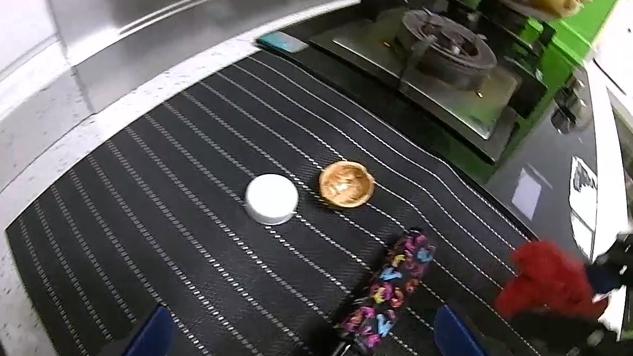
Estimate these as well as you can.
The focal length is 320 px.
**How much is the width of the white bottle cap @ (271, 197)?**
Approximately 1.3in.

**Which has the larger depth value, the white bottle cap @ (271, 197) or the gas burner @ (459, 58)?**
The gas burner.

